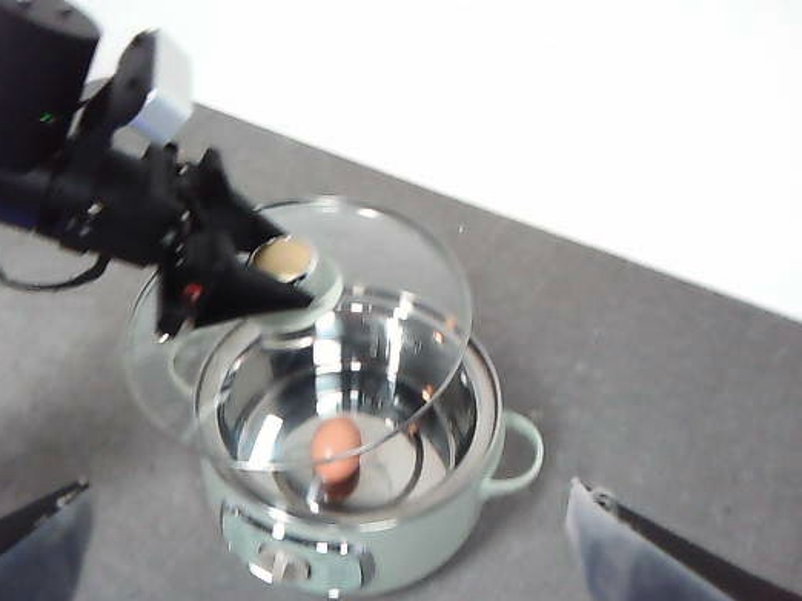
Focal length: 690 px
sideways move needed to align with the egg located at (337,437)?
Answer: left by 7 mm
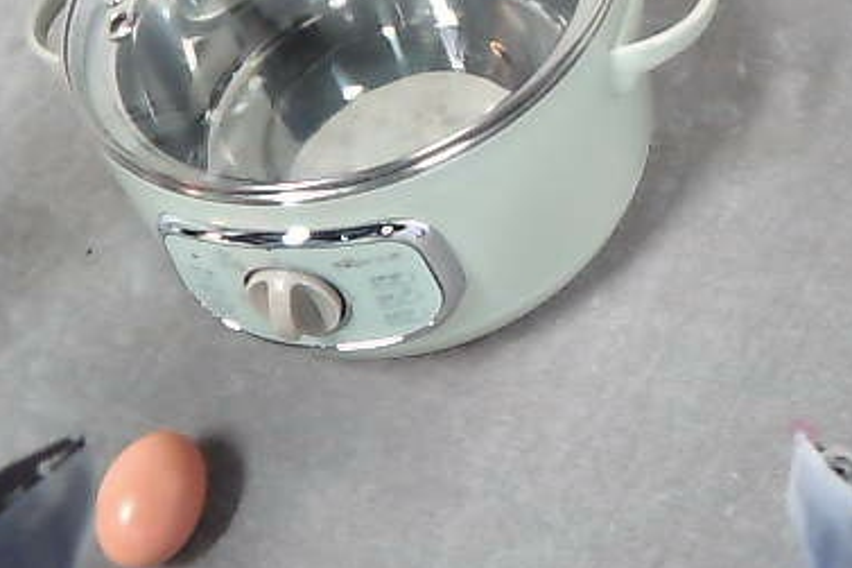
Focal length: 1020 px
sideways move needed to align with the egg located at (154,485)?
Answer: left by 128 mm
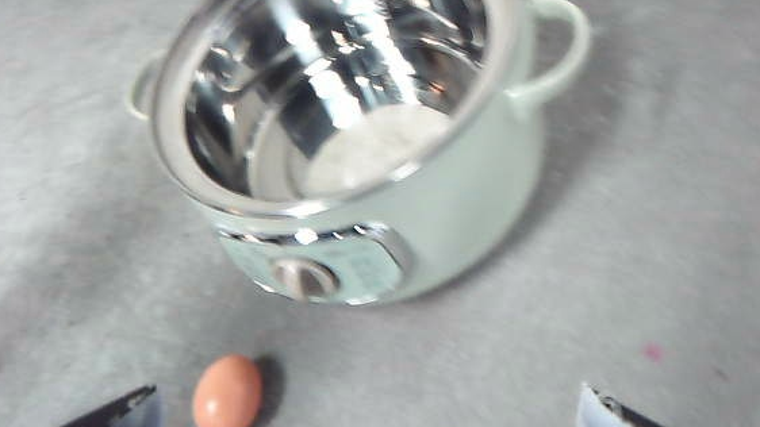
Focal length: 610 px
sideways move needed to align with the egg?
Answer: left by 102 mm
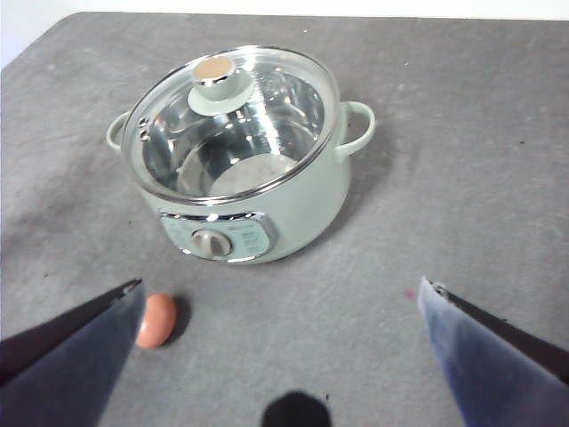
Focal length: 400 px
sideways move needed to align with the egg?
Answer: left by 137 mm
